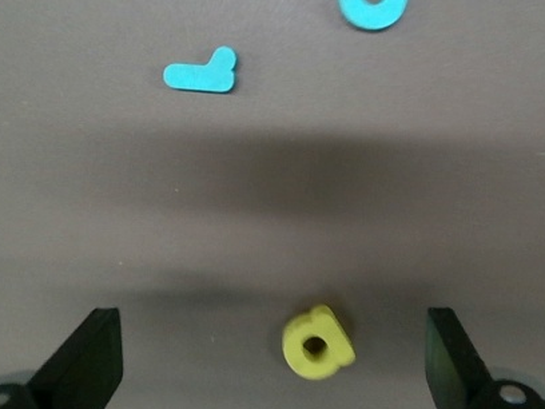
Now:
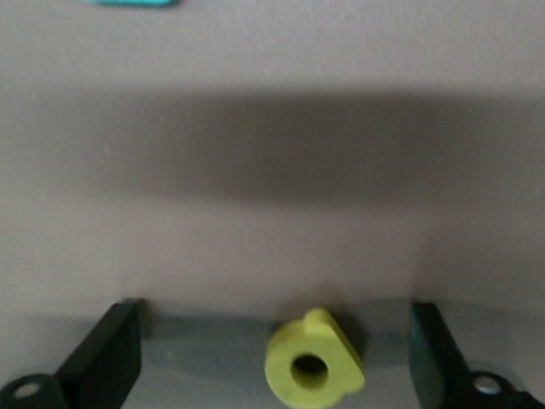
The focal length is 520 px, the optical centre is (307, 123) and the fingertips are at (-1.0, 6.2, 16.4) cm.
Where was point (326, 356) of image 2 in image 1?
[327, 338]
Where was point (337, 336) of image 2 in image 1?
[335, 323]
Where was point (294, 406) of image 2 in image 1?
[302, 374]
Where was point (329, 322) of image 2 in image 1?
[329, 313]
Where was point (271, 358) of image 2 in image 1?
[288, 339]
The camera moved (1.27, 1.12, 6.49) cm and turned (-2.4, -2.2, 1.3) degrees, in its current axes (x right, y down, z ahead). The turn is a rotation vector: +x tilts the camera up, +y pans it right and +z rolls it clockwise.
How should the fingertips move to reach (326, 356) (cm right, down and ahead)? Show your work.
In image 1: (327, 338)
Lens distortion: small
With the camera's turn undone = (327, 338) rotated by (2.4, 2.2, -1.3) degrees = (351, 313)
Disparity in y = 313 - 356 = -43 px
Pixels from centre = 313 - 123 = 190 px
Depth = (focal length × move down - pixels from centre × move ahead) / disparity = (520 × 1.12 - 190 × 6.49) / (-43) = (582.4 - 1233.1) / (-43) = -650.7 / (-43) = 15.1 cm
Right of the camera = (x - centre x) × depth / focal length = (326 - 307) × 15.1 / 520 = 0.6 cm
Down from the camera = (y - centre y) × depth / focal length = (356 - 123) × 15.1 / 520 = 6.8 cm
From the fingertips = (right, down, depth) - fingertips = (0.6, 6.8, 15.1) - (-1.0, 6.2, 16.4) = (1.6, 0.6, -1.3) cm
Would the fingertips close on that exact spot? yes
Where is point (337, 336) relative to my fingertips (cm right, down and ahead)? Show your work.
In image 1: (335, 323)
Lens distortion: small
With the camera's turn undone = (335, 323) rotated by (2.4, 2.2, -1.3) degrees = (359, 298)
Disparity in y = 298 - 336 = -38 px
Pixels from centre = 298 - 123 = 175 px
Depth = (focal length × move down - pixels from centre × move ahead) / disparity = (520 × 1.12 - 175 × 6.49) / (-38) = (582.4 - 1135.75) / (-38) = -553.35 / (-38) = 14.6 cm
Right of the camera = (x - centre x) × depth / focal length = (337 - 307) × 14.6 / 520 = 0.8 cm
Down from the camera = (y - centre y) × depth / focal length = (336 - 123) × 14.6 / 520 = 6.0 cm
From the fingertips = (right, down, depth) - fingertips = (0.8, 6.0, 14.6) - (-1.0, 6.2, 16.4) = (1.8, -0.2, -1.8) cm
Would the fingertips close on that exact spot? yes
